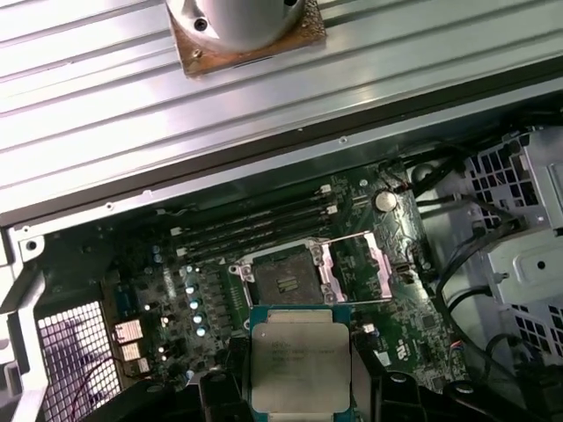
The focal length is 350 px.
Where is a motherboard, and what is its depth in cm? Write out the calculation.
Pixel: (337, 239)
Endpoints: (118, 336), (435, 271)
Apparent span = √((435 − 118)² + (336 − 271)²) = 324 px
Physical span ≈ 30.1 cm
Distance from the camera = focal length × physical span / apparent span = 350 × 30.1 / 324 = 32.5 cm
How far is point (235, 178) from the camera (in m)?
0.197
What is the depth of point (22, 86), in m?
0.377
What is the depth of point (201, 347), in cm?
33.6
